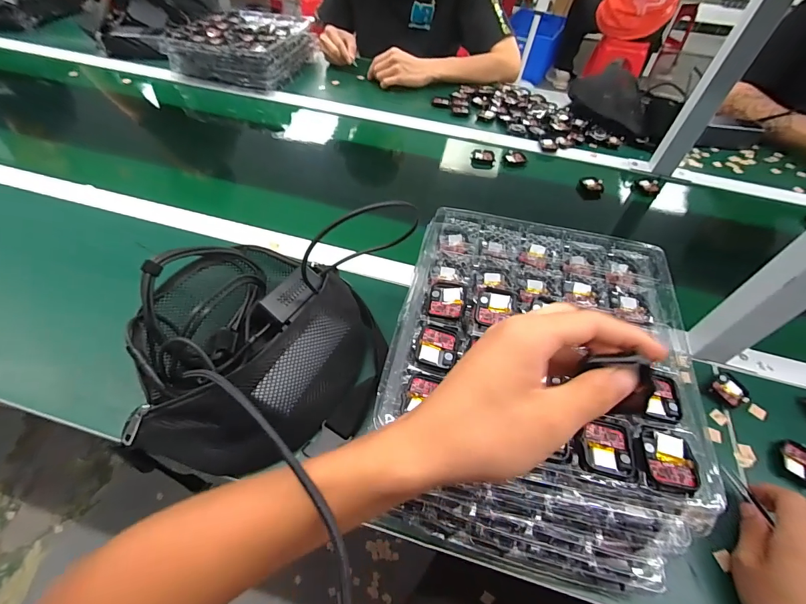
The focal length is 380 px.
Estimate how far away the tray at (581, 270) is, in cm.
37.5
